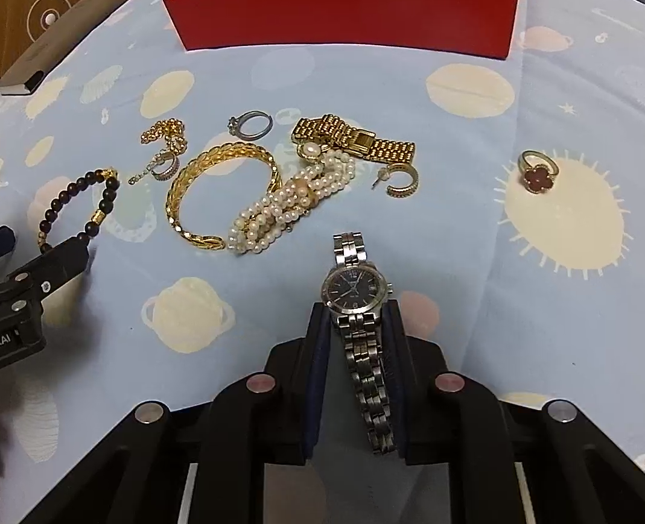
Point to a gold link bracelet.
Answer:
(353, 140)

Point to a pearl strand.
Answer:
(286, 204)

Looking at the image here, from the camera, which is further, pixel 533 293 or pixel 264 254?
pixel 264 254

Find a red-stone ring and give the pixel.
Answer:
(536, 173)

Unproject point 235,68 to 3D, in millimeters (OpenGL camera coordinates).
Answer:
(-61, 128, -220)

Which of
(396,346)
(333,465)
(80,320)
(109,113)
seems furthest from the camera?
(109,113)

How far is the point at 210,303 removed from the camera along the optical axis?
152 mm

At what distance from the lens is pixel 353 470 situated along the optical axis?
0.115 m

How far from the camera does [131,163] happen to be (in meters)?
0.201

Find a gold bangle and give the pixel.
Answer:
[215,192]

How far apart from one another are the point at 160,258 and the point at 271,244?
0.188 ft

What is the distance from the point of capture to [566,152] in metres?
0.149

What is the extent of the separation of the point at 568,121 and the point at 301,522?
0.730 ft

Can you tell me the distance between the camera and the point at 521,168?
0.495 ft

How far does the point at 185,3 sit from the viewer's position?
0.202 m

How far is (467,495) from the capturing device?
0.049 meters

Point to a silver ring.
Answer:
[251,123]

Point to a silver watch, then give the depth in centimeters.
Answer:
(356,289), 12.4 centimeters

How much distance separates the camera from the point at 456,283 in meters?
0.136

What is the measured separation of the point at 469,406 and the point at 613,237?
119mm

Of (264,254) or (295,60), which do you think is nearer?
(264,254)

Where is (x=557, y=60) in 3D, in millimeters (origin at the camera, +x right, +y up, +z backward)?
(148, 124, -174)

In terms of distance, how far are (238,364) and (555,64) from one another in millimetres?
241
